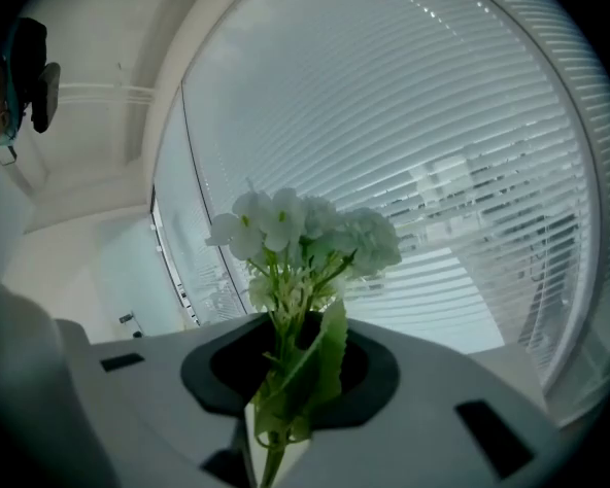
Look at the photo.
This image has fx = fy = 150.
I'd like the distance from the camera to the spot at (185, 242). Round it. In this image, the depth of the spot at (185, 242) is roughly 90 cm.
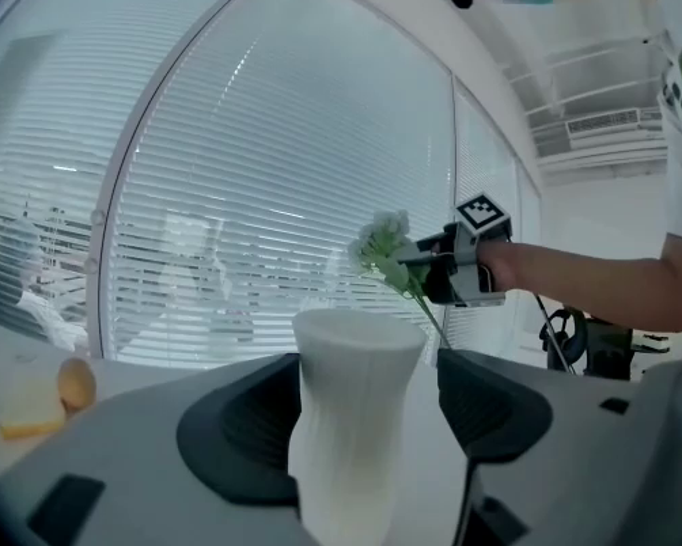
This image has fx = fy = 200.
I'd like the distance from the camera to the flowers at pixel (383, 249). Round it. In this image, the depth of the flowers at pixel (383, 249) is roughly 31 cm.
